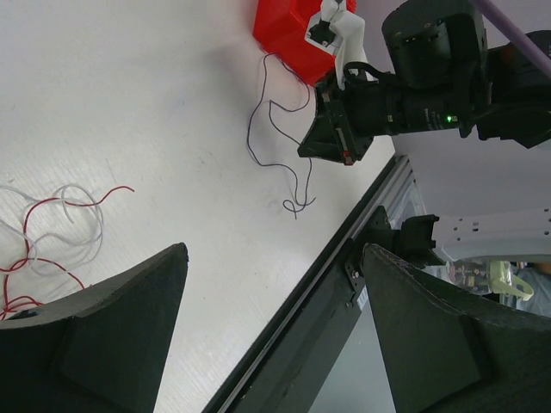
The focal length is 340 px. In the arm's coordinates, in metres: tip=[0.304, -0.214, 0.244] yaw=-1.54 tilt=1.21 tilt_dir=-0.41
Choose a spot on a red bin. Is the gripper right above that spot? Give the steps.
Red bin: pixel (281, 21)
Spot straight below the gripper: (84, 251)
Error right in the picture ≈ 0.186 m
Error up in the picture ≈ 0.292 m
Picture right, in the arm's axes = (cos(yaw), sin(yaw)) = (cos(-1.54), sin(-1.54)) = (0.031, -1.000)
Picture up, in the arm's axes = (-sin(yaw), cos(yaw)) = (1.000, 0.031)
Move = error right × picture right + error up × picture up = 0.186 × (0.031, -1.000) + 0.292 × (1.000, 0.031) = (0.298, -0.177) m
Target = tip + move = (0.304, -0.214) + (0.298, -0.177) = (0.602, -0.391) m
Length of the move = √(0.298² + (-0.177)²) = 0.347 m
Lined up (within 0.02 m)? 0.347 ≥ 0.02, so no
